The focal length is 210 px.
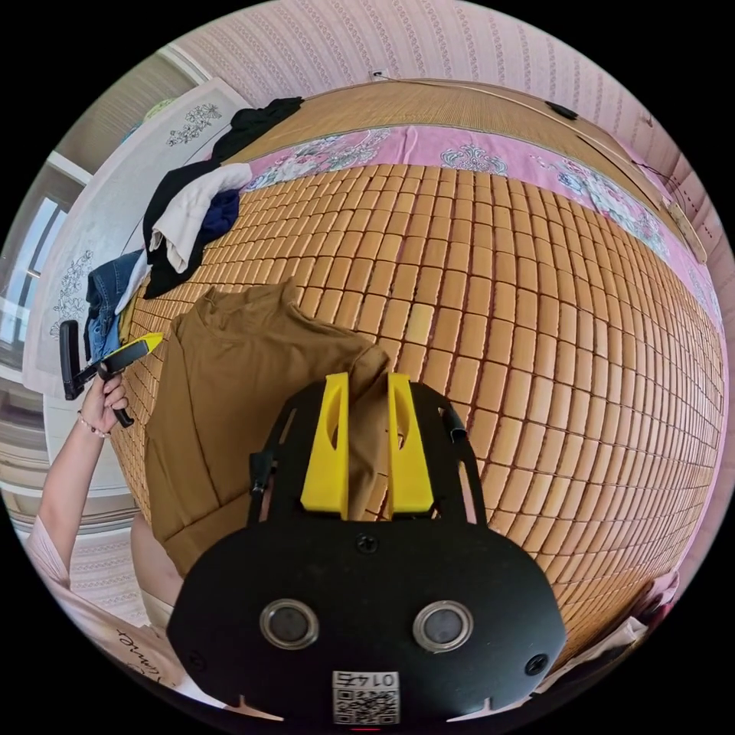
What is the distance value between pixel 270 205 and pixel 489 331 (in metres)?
0.399

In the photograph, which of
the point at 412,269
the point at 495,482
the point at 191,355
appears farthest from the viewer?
the point at 191,355

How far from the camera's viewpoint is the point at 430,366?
0.591 ft

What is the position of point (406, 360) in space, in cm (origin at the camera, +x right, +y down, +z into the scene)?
(3.5, -1.3, 18.6)

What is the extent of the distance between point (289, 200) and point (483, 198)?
29.9 cm

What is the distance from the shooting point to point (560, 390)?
146 mm

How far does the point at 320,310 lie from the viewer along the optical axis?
217 millimetres

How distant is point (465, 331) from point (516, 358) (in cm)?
5.2

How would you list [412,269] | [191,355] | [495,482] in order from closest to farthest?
[495,482]
[412,269]
[191,355]

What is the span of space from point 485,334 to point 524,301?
5.8 cm

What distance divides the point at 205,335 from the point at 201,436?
14.8 centimetres

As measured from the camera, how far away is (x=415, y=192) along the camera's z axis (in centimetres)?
21.5

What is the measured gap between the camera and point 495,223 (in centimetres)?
18.3

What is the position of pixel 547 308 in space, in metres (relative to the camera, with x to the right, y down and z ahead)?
(0.174, -0.065, 0.158)

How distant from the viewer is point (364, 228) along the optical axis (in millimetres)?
223

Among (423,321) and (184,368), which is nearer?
(423,321)

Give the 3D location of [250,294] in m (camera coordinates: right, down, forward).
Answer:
(-0.156, -0.108, 0.251)

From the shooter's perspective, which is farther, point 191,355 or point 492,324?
point 191,355

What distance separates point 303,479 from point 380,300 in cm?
17.7

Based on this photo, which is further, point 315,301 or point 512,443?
point 315,301

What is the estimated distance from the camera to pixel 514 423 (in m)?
0.154

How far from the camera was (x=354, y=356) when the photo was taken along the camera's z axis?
0.193 meters

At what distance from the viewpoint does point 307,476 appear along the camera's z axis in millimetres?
65
